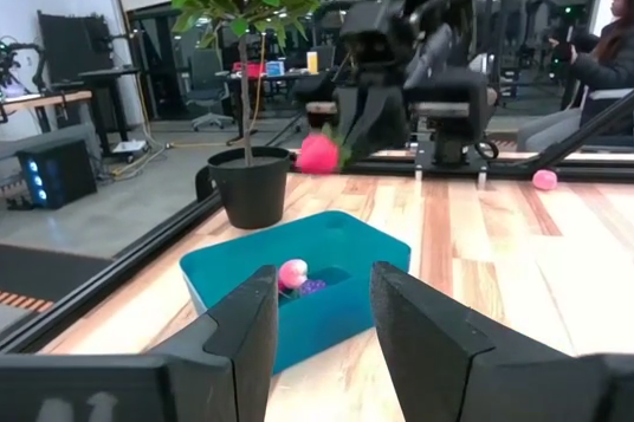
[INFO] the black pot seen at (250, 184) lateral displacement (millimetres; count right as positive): -62
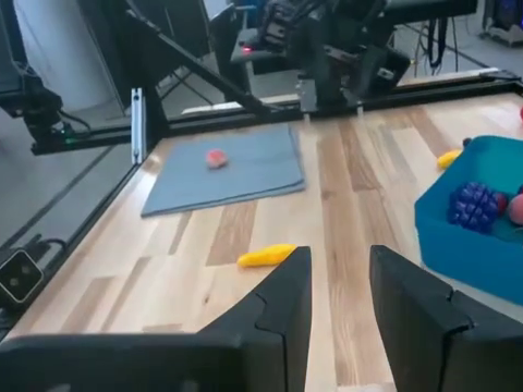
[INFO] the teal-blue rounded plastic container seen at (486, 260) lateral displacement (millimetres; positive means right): +138
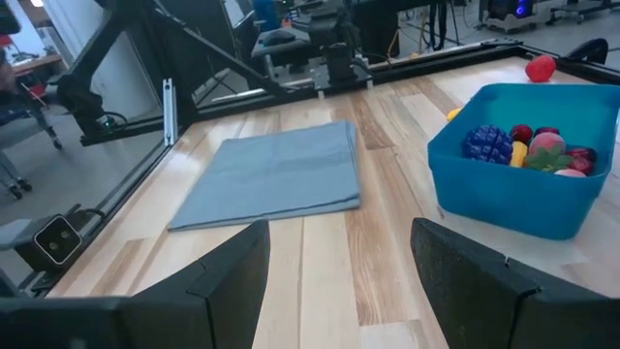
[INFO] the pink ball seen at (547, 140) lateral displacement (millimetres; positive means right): +233
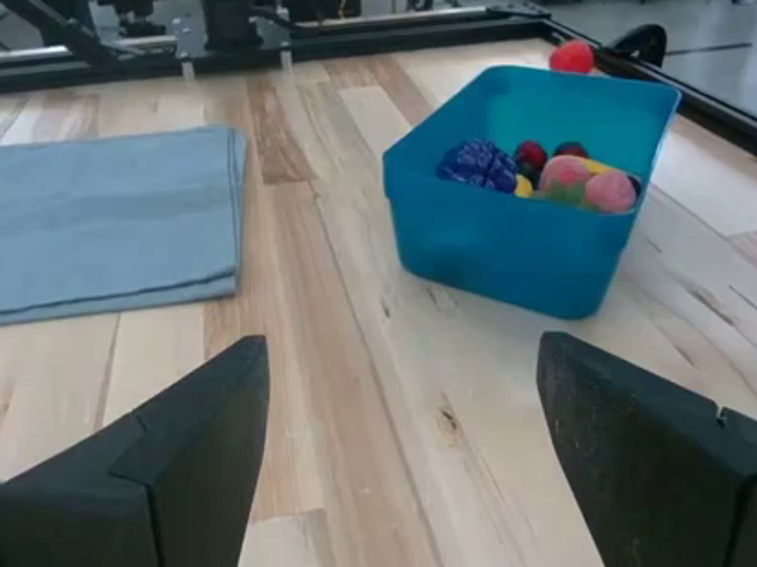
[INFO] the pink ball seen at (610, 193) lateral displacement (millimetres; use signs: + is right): +134
